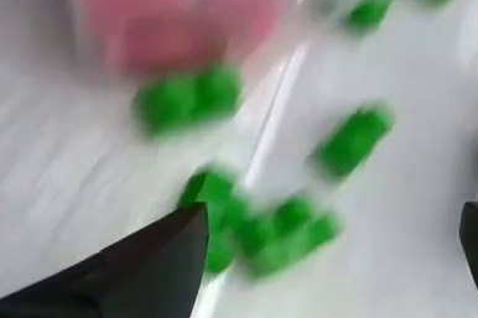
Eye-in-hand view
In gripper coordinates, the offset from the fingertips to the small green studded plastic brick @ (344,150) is 2.8 centimetres to the right, 4.4 centimetres down and 19.1 centimetres forward.
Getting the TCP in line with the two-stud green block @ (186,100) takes 7.7 centimetres to the left and 0.3 centimetres up.
